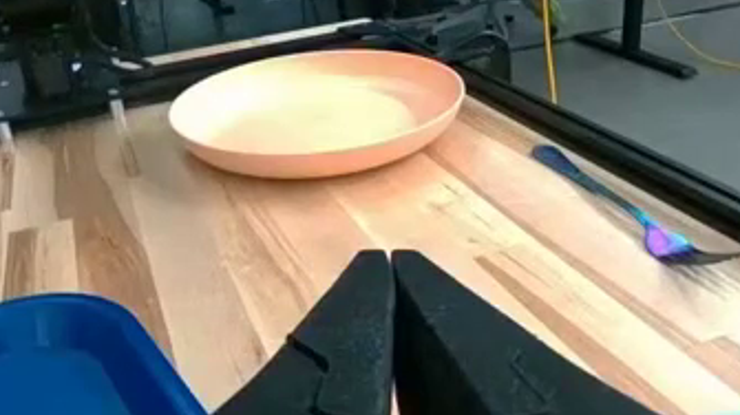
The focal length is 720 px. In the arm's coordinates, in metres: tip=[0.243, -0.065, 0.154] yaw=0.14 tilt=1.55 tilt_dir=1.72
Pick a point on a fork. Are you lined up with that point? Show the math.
Fork: at (670, 246)
Where the gripper would land if lowered straight down: below the picture
Gap right in the picture: about 0.173 m
Gap up in the picture: about 0.269 m
Picture right, in the arm's axes = (cos(yaw), sin(yaw)) = (cos(0.14), sin(0.14)) = (0.990, 0.140)
Picture up, in the arm's axes = (-sin(yaw), cos(yaw)) = (-0.140, 0.990)
Move = gap right * picture right + gap up * picture up = 0.173 * (0.990, 0.140) + 0.269 * (-0.140, 0.990) = (0.134, 0.291) m
Goal = tip + move = (0.243, -0.065) + (0.134, 0.291) = (0.377, 0.226) m
Length of the move = sqrt(0.134^2 + 0.291^2) = 0.320 m
Lined up (within 0.02 m)? 0.320 >= 0.02, so no
